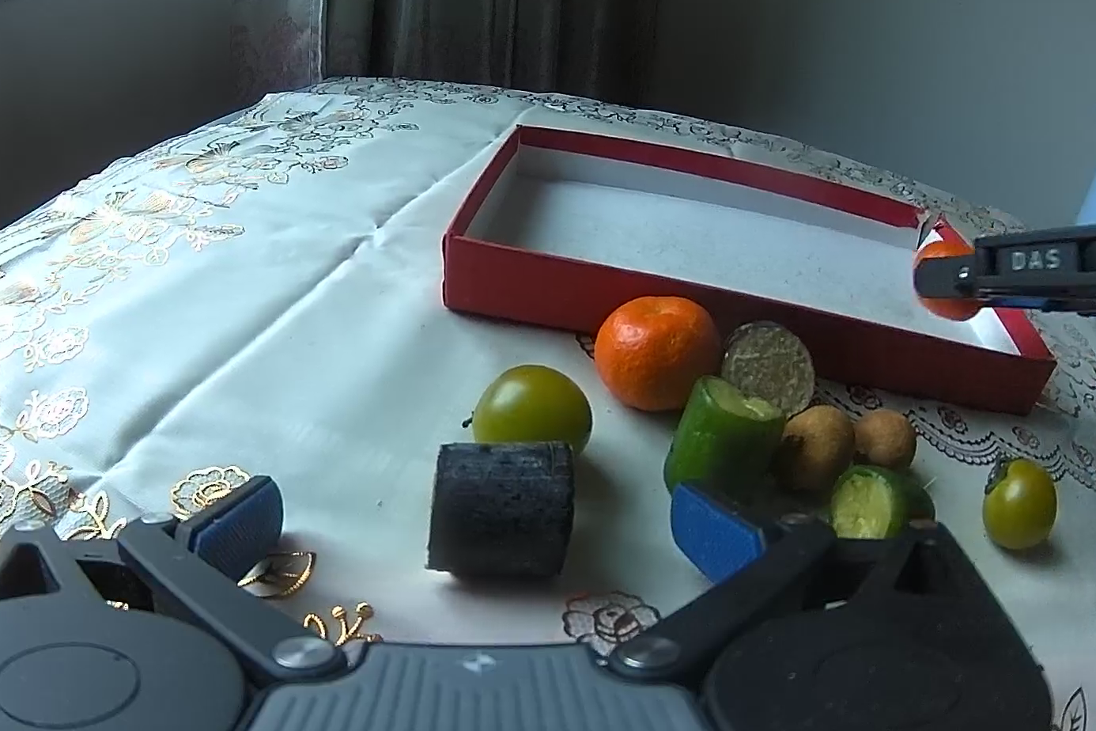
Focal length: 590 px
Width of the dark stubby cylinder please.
3.2 centimetres
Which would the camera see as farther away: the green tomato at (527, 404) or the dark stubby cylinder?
the green tomato
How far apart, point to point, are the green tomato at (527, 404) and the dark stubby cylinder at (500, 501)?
4.2 centimetres
